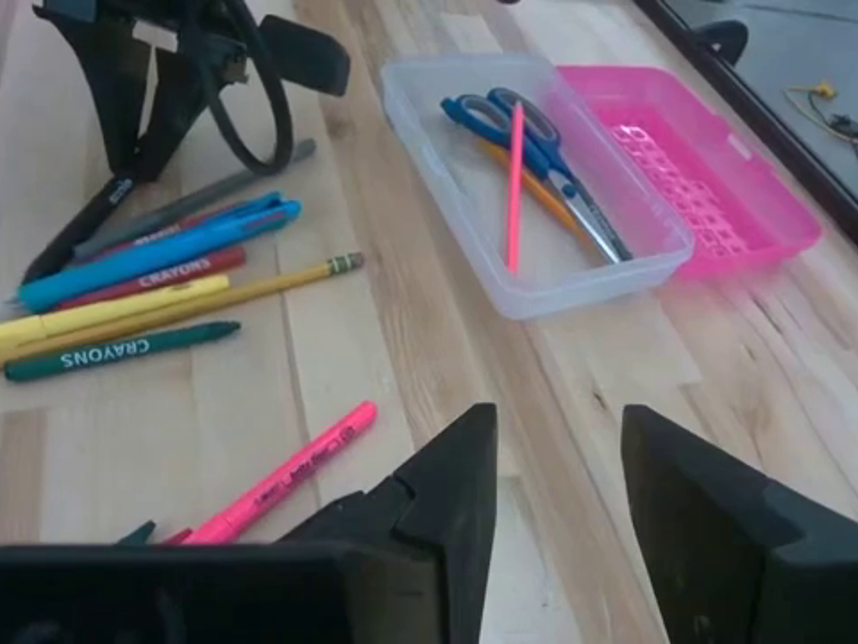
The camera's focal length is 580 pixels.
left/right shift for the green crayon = Left 7.0 in.
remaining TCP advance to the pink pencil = 11.4 in.
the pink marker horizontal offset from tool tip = Left 3.9 in.
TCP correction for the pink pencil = Left 0.2 in, up 0.5 in.
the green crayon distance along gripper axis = 5.2 in.
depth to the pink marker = 9.1 in.
